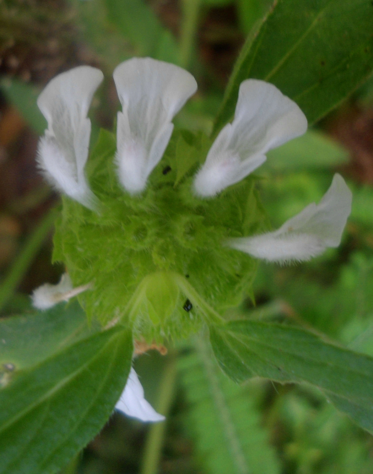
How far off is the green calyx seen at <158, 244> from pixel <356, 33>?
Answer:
29 millimetres.
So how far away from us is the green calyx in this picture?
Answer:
62 millimetres.
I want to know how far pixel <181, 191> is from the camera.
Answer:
62 millimetres.
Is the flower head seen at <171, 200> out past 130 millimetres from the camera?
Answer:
No.
